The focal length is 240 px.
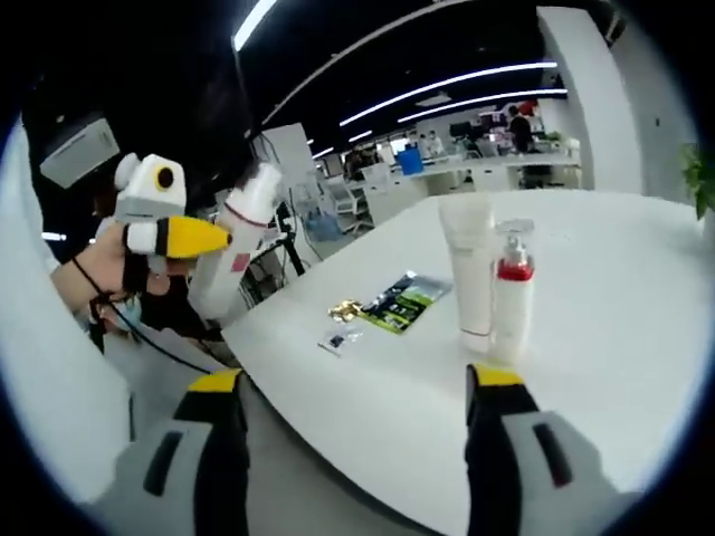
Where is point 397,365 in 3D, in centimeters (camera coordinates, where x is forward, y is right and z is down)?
(29.3, 5.6, 13.4)

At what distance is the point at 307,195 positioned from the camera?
417.2 centimetres

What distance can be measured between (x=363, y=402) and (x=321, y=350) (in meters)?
0.14

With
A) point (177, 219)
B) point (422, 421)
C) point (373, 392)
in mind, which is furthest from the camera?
point (373, 392)

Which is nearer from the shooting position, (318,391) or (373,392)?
(373,392)

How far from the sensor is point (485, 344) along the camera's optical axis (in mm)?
249

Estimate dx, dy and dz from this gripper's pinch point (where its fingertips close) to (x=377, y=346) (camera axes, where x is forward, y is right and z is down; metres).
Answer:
(0.212, 0.021, 0.066)

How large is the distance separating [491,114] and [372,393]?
5.19 meters

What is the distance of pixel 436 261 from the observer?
51.7cm

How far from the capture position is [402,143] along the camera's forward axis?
4810 millimetres

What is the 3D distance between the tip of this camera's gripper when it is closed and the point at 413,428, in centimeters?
14.5

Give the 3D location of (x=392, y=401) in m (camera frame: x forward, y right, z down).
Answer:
(0.242, 0.044, 0.160)

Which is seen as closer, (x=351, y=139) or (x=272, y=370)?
(x=272, y=370)

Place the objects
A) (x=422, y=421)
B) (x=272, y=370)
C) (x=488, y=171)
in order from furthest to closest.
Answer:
(x=488, y=171) → (x=272, y=370) → (x=422, y=421)

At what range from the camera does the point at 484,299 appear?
8.84 inches

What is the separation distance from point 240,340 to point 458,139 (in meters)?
5.14

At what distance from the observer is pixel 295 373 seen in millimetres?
337

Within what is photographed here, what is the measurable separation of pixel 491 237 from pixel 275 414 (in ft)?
1.13

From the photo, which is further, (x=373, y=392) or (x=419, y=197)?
(x=419, y=197)

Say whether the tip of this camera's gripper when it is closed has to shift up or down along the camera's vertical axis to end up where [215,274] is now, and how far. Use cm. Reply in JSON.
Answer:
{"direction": "up", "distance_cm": 5.0}

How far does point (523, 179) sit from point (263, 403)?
11.997 feet

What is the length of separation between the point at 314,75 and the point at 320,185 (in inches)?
75.86

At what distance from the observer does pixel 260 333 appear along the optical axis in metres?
0.48

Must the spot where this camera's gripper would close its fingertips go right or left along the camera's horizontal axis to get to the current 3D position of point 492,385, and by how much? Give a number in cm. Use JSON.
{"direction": "right", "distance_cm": 4.7}

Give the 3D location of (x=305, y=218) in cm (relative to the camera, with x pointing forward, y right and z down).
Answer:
(427.0, -94.0, -90.6)

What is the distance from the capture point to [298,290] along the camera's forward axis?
0.63m

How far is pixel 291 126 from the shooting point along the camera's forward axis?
4.24 metres
